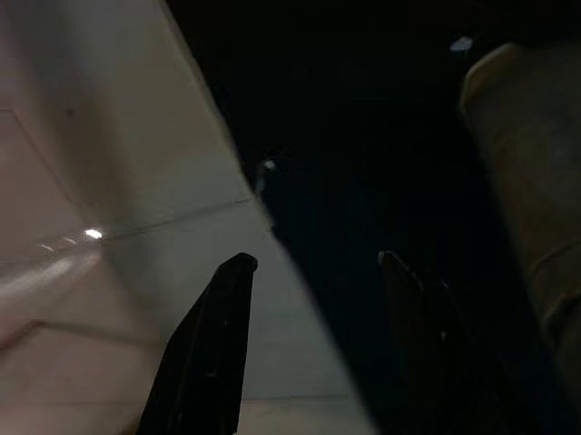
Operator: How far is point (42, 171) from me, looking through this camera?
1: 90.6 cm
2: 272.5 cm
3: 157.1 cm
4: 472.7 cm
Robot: 1: 90.6 cm
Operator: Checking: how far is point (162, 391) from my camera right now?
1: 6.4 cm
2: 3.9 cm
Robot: 1: 6.4 cm
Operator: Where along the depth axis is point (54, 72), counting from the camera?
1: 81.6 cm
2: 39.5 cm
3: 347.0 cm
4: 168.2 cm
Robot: 1: 81.6 cm
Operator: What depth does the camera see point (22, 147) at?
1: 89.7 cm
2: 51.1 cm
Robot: 1: 89.7 cm
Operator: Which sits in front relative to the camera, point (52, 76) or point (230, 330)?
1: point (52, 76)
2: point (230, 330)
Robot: 2: point (230, 330)
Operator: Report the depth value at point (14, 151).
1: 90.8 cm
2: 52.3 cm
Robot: 1: 90.8 cm
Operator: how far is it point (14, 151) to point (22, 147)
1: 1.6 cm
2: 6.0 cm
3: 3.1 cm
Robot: 3: 3.1 cm
